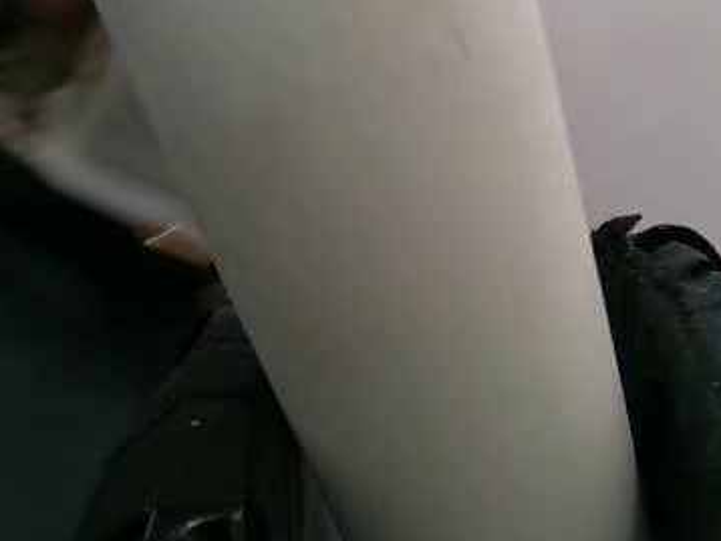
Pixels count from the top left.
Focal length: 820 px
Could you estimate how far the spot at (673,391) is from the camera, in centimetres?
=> The depth is 6.8 cm.
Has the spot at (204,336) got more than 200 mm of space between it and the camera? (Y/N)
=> N.
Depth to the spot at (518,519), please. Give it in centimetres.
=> It's roughly 6.7 cm from the lens.
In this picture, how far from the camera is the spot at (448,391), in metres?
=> I'd estimate 0.061 m.
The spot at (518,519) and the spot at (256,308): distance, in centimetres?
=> Somewhere around 2.7 cm.
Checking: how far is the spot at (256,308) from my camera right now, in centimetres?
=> 6.4 cm from the camera.
